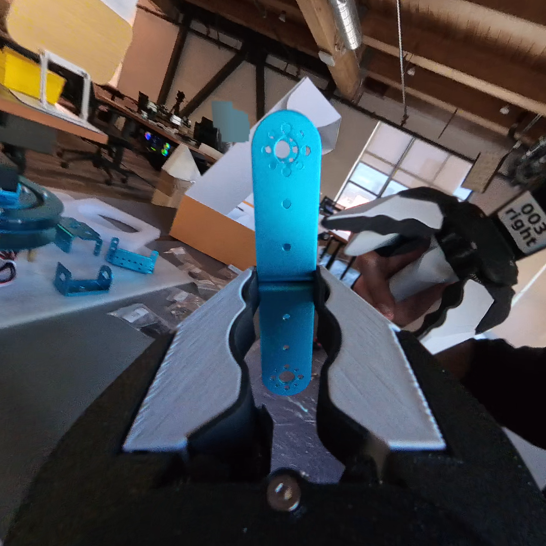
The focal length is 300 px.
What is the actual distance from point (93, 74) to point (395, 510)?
150.8 cm

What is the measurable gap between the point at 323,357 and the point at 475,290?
27.8 cm

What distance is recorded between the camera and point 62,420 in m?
0.198

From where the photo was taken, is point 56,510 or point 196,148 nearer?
point 56,510

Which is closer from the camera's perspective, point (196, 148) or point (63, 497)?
point (63, 497)

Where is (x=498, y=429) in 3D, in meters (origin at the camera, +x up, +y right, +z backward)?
(-0.034, 0.050, -0.060)

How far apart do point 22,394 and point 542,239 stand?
0.373 meters

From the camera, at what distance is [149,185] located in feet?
13.756

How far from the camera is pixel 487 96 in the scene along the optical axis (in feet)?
15.580

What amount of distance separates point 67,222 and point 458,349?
55.2 centimetres

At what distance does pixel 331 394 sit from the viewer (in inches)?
2.78

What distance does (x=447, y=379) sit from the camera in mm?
73

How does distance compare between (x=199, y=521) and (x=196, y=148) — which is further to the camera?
(x=196, y=148)

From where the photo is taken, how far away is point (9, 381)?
8.15 inches

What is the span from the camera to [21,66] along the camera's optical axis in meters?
1.126

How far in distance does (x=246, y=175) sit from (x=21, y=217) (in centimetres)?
36.0

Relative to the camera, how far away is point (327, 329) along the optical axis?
0.330 feet

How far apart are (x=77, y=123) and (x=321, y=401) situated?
4.491ft

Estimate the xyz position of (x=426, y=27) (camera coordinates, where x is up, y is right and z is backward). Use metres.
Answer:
(3.224, 2.074, -4.187)

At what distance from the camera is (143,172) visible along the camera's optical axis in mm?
4654

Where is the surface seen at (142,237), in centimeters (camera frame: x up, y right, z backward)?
(5.0, -19.7, -48.2)
